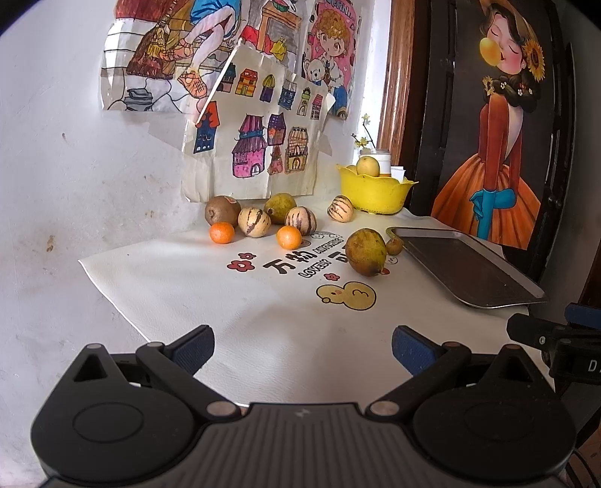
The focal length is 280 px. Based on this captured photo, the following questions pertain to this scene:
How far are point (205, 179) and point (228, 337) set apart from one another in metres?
0.279

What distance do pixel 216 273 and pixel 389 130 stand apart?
2.230ft

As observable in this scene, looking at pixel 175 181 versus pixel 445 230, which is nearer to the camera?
pixel 175 181

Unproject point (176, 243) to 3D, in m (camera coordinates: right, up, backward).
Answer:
(-0.168, 0.022, -0.342)

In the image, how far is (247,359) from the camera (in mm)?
184

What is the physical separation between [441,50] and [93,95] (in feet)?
3.630

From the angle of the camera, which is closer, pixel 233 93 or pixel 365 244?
pixel 365 244

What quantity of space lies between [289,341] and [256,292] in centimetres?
7.5

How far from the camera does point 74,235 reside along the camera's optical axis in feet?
0.809

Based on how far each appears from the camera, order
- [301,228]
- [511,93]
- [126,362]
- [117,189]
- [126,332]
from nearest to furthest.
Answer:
[126,362] → [126,332] → [117,189] → [301,228] → [511,93]

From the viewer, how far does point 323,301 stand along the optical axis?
0.887 feet

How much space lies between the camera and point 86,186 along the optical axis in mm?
243

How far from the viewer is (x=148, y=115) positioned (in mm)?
278

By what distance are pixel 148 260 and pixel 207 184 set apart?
6.48 inches

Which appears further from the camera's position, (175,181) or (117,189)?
(175,181)

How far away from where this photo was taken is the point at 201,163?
0.379 metres

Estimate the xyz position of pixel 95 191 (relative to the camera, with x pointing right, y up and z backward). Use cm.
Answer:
(-24.7, 8.2, -25.6)

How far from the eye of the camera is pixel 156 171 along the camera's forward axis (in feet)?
1.059

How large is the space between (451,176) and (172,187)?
973 mm

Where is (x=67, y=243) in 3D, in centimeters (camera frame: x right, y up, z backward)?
(-27.7, 2.1, -24.1)

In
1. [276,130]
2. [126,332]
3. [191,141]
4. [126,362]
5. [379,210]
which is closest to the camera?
[126,362]

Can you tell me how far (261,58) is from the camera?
368mm

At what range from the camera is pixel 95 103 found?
8.24 inches
